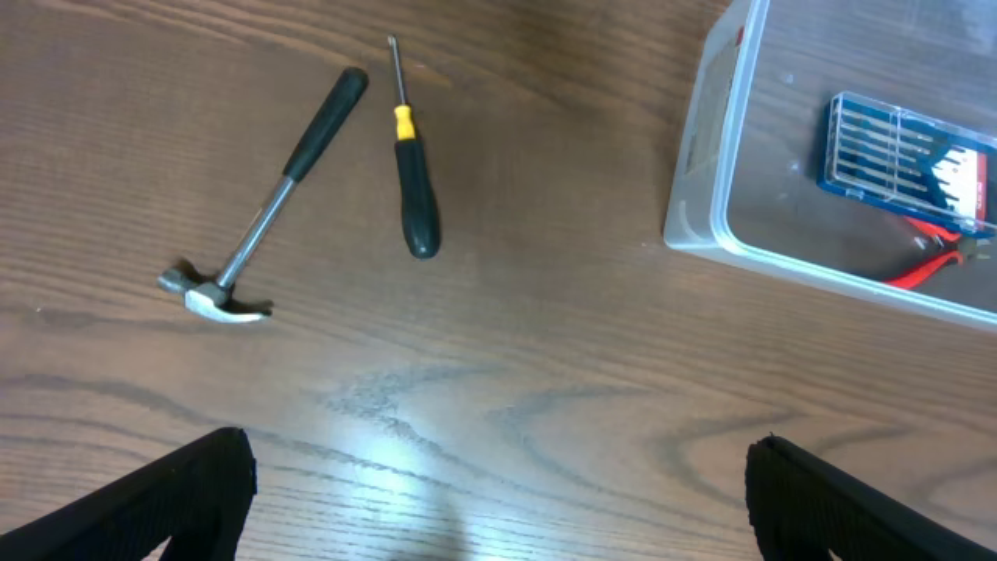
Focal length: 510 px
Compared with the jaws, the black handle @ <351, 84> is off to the left.
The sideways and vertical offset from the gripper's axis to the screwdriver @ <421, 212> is 5.1 cm left and 3.1 cm down.
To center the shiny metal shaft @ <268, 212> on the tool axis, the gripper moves 15.1 cm left and 3.1 cm down.
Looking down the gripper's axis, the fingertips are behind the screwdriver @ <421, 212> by 23.9 cm.
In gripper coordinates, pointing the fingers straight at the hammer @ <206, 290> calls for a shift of 18.3 cm left and 7.0 cm down.
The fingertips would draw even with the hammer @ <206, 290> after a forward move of 20.6 cm.
